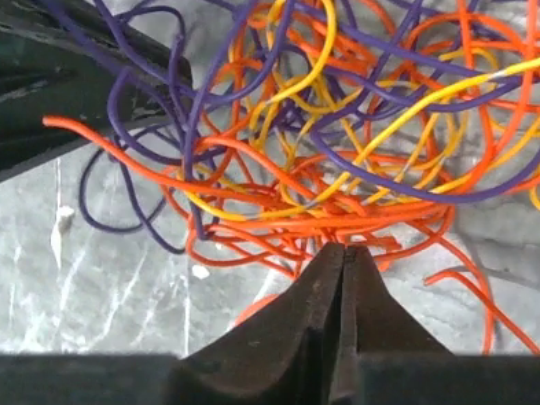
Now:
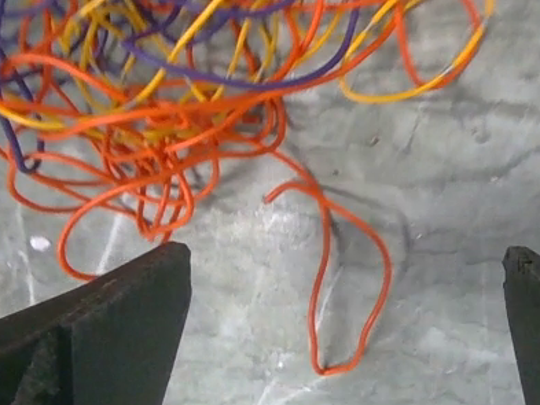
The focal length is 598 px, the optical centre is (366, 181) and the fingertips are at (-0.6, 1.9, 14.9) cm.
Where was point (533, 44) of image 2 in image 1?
out of view
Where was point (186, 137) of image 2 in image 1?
[358, 226]
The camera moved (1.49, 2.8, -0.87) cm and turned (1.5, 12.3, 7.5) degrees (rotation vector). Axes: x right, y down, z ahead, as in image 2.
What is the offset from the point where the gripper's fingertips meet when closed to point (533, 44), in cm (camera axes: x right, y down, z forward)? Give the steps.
Same point in image 1: out of view, so can't triangulate
Depth by eye ≈ 15.3 cm
Right of the camera = (x - centre x) × depth / focal length = (533 - 366) × 15.3 / 598 = 4.3 cm
Down from the camera = (y - centre y) × depth / focal length = (44 - 181) × 15.3 / 598 = -3.5 cm
From the fingertips = (right, down, depth) - fingertips = (4.3, -3.5, 15.3) - (-0.6, 1.9, 14.9) = (4.9, -5.4, 0.4) cm
Would closing now pinch that exact spot? no
